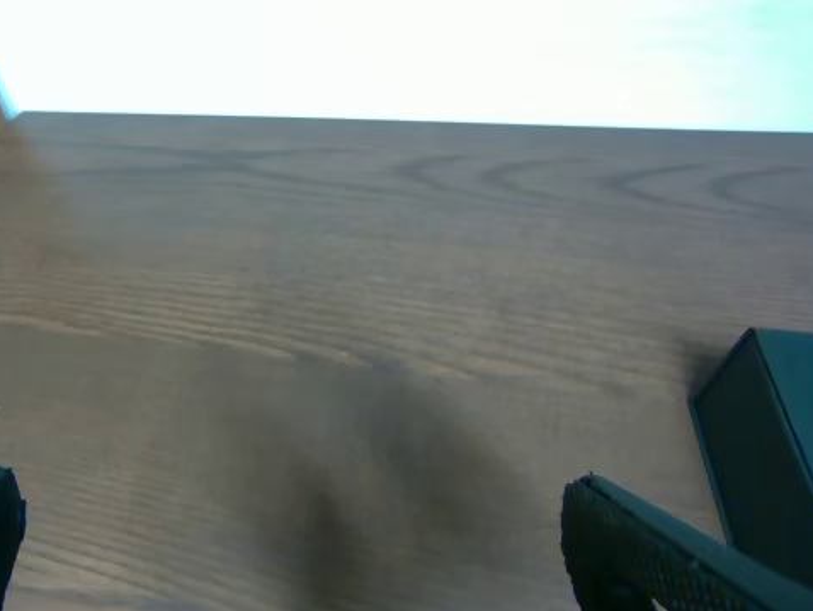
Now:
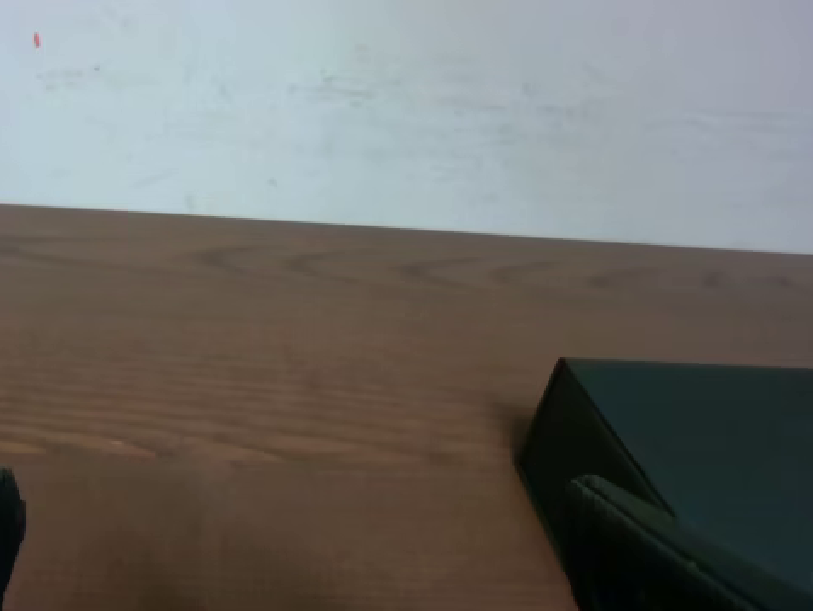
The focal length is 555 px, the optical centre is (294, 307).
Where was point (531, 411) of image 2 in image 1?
[716, 355]
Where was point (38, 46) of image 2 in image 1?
out of view
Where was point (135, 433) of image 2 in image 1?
[356, 346]
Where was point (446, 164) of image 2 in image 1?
[676, 57]
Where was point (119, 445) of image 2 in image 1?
[346, 356]
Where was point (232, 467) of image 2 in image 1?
[433, 381]
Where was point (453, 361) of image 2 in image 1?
[644, 292]
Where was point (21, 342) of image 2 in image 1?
[263, 261]
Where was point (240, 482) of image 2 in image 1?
[439, 394]
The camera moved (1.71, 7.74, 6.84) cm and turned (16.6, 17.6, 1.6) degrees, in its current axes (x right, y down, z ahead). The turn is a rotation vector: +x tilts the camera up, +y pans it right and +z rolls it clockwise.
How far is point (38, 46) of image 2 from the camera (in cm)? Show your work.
In image 1: out of view, so can't triangulate
Depth ≈ 50.4 cm
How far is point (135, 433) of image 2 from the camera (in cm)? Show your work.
In image 1: (356, 346)
Lens distortion: small
Without the rotation = (356, 346) rotated by (-16.6, -17.6, -1.6) degrees = (185, 519)
Disparity in y = 519 − 433 = 86 px
Pixels from centre = 519 − 307 = 212 px
Depth = (focal length × move down − pixels from centre × move ahead) / disparity = (555 × 7.74 − 212 × 6.84) / 86 = (4295.7 − 1450.08) / 86 = 2845.62 / 86 = 33.1 cm
